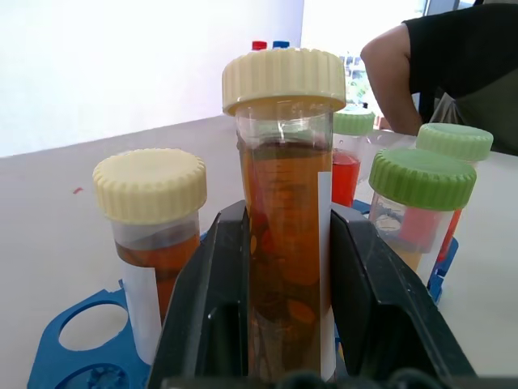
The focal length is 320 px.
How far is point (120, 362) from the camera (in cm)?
12.5
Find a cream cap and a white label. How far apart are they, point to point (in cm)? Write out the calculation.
Cream cap: pixel (151, 185), depth ≈ 9.8 cm
White label: pixel (139, 279), depth ≈ 11.3 cm
Gap across the image ≈ 3.4 cm
Depth gap = 11.3 − 9.8 = 1.5 cm
Total distance = √(gap across the image² + depth gap²) = √(3.4² + 1.5²) = 3.7 cm
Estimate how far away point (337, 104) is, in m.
0.081
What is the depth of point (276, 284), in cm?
8.5
